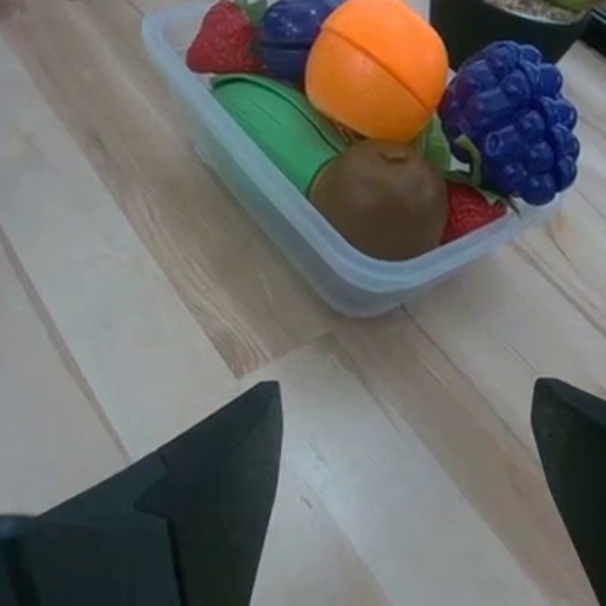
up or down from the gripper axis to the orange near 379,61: up
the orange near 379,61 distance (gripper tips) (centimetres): 12.9
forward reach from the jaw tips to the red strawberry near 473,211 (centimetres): 11.3
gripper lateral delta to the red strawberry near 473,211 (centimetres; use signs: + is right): +3.4
